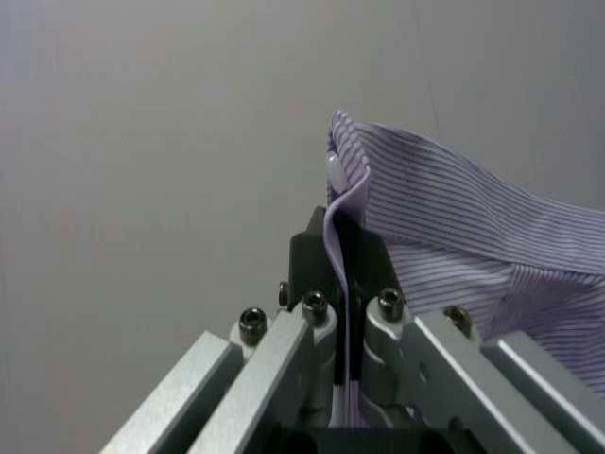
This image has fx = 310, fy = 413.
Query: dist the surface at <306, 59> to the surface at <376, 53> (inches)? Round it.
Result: 6
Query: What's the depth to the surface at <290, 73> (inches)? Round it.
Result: 27
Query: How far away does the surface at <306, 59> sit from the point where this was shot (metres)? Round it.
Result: 0.70
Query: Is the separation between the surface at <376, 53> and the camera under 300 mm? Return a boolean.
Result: false
